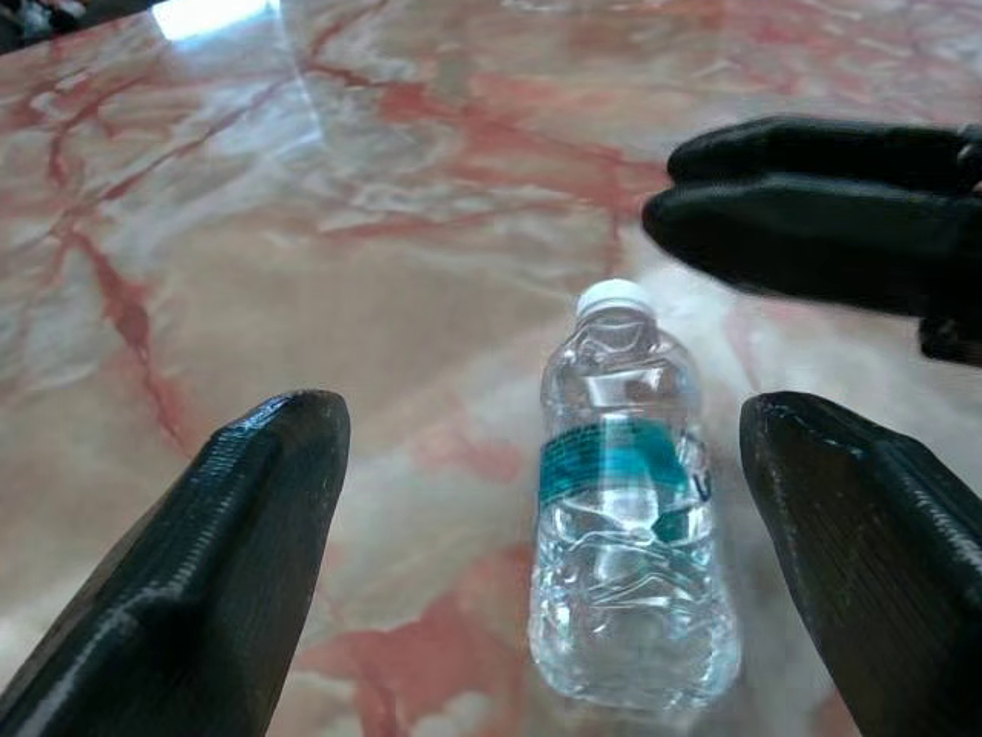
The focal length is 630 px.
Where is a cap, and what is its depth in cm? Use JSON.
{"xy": [616, 292], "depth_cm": 20.3}
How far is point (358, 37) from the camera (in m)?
0.51
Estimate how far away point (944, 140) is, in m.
0.14
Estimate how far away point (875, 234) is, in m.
0.12
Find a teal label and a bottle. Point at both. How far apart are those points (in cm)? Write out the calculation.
Teal label: pixel (619, 452), depth ~ 16.2 cm
Bottle: pixel (632, 622), depth ~ 14.3 cm
Gap in the image plane ~ 3.7 cm
Depth gap = 16.2 - 14.3 = 1.9 cm
Distance = sqrt(gap in the image plane**2 + depth gap**2) = sqrt(3.7**2 + 1.9**2) = 4.2 cm
